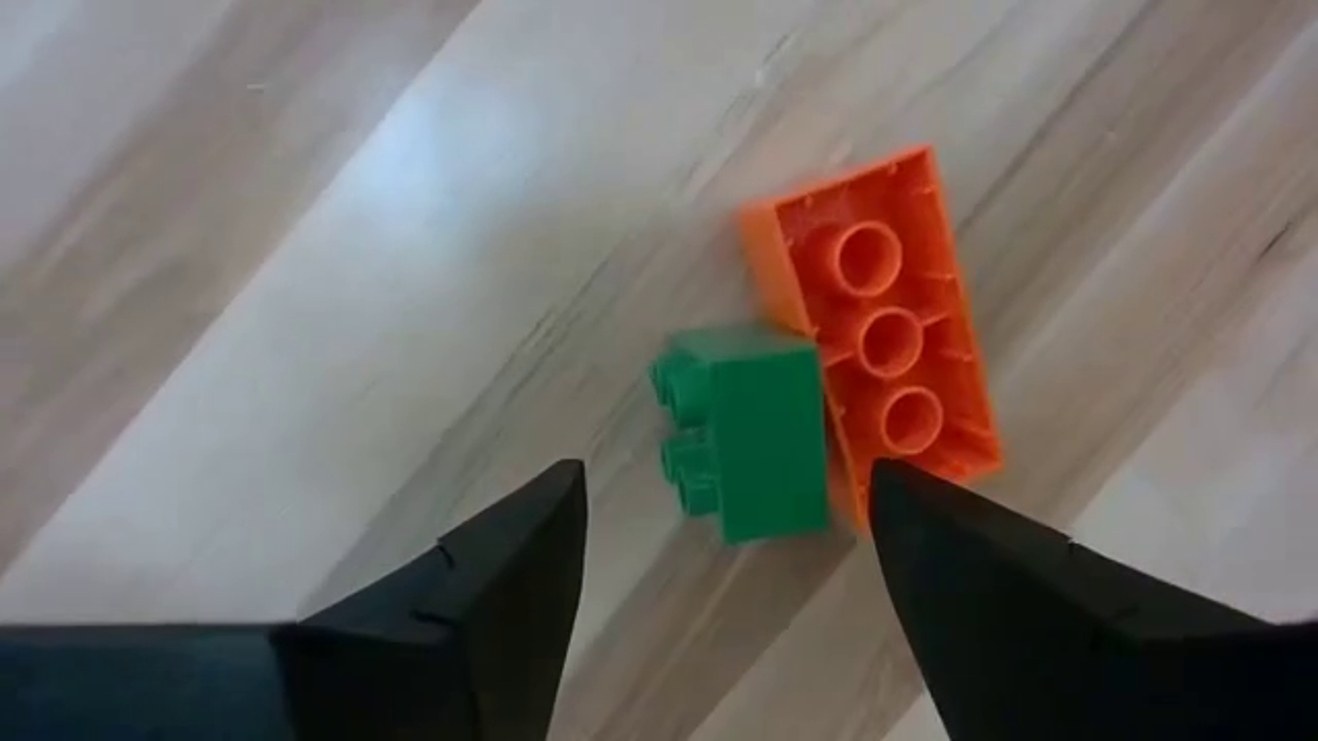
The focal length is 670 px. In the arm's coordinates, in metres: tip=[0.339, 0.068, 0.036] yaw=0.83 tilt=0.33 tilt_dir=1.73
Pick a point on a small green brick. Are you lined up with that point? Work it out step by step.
Small green brick: pixel (746, 435)
Going straight down, the gripper lands at: (720, 489)
Gap right in the image ~ 0.004 m
Gap up in the image ~ 0.009 m
Image right, in the arm's axes = (cos(yaw), sin(yaw)) = (cos(0.83), sin(0.83)) = (0.675, 0.738)
Image up, in the arm's axes = (-sin(yaw), cos(yaw)) = (-0.738, 0.675)
Move = gap right * image right + gap up * image up = 0.004 * (0.675, 0.738) + 0.009 * (-0.738, 0.675) = (-0.004, 0.009) m
New position = tip + move = (0.339, 0.068) + (-0.004, 0.009) = (0.335, 0.077) m
Length of the move = sqrt((-0.004)**2 + 0.009**2) = 0.010 m
Lined up (within 0.02 m)? 0.010 < 0.02, so yes
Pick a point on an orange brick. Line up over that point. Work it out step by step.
Orange brick: pixel (876, 336)
Going straight down, the gripper lands at: (720, 489)
Gap right in the image ~ 0.033 m
Gap up in the image ~ 0.025 m
Image right, in the arm's axes = (cos(yaw), sin(yaw)) = (cos(0.83), sin(0.83)) = (0.675, 0.738)
Image up, in the arm's axes = (-sin(yaw), cos(yaw)) = (-0.738, 0.675)
Move = gap right * image right + gap up * image up = 0.033 * (0.675, 0.738) + 0.025 * (-0.738, 0.675) = (0.004, 0.041) m
New position = tip + move = (0.339, 0.068) + (0.004, 0.041) = (0.343, 0.109) m
Length of the move = sqrt(0.004**2 + 0.041**2) = 0.041 m
Lined up before the move (within 0.02 m)? 0.041 >= 0.02, so no
